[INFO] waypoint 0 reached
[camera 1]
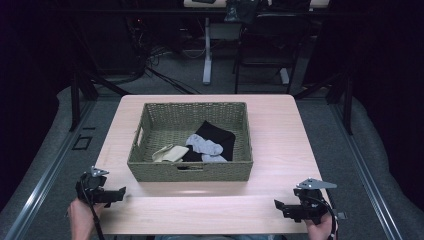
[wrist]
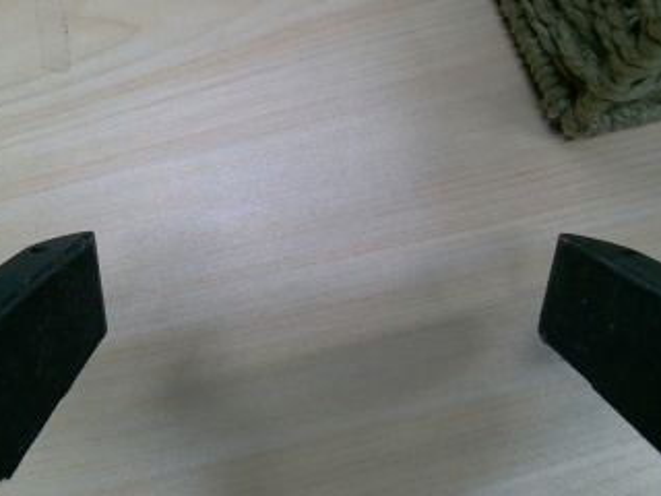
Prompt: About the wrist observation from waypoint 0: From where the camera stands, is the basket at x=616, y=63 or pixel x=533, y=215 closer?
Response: I'd say the basket at x=616, y=63.

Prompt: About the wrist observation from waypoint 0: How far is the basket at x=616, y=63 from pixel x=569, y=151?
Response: Estimated: 3cm.

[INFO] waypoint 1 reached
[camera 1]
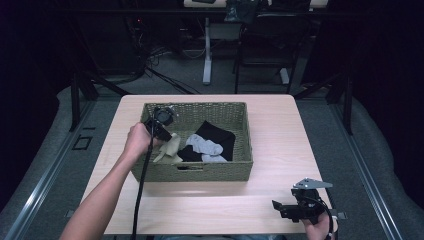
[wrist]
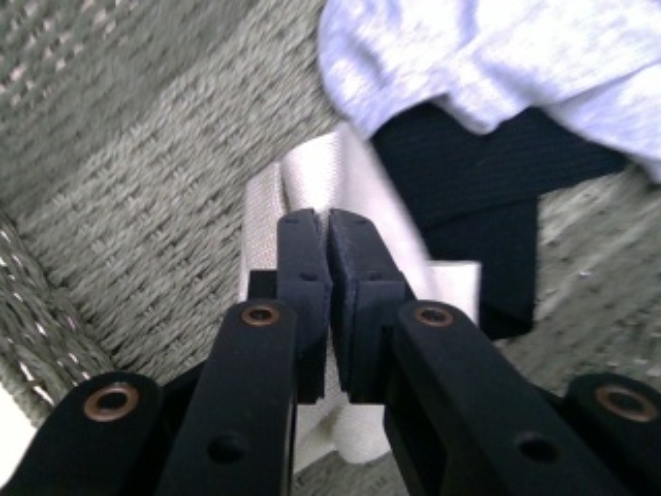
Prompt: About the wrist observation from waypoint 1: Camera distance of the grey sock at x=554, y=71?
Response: Looks like 17cm.

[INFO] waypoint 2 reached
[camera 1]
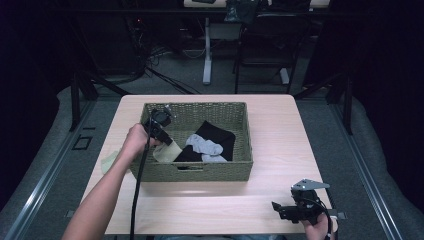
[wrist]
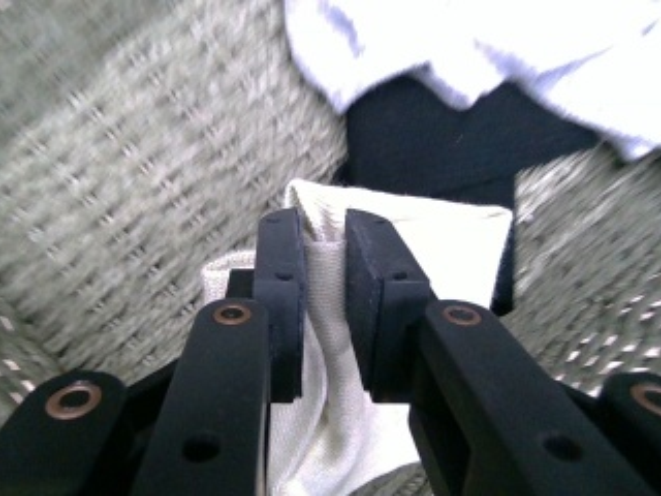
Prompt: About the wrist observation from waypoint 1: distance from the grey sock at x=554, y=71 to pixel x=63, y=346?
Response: Best guess: 22cm.

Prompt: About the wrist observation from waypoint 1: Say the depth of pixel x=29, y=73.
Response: 18cm.

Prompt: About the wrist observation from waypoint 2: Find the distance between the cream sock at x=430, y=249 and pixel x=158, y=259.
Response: That's roughly 11cm.

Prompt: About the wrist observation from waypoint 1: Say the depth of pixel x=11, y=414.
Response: Close to 21cm.

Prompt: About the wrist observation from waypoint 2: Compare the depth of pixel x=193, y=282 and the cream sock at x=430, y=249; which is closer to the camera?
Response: The cream sock at x=430, y=249 is closer to the camera.

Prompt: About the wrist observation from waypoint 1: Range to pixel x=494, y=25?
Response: Pixel x=494, y=25 sits about 18cm away.

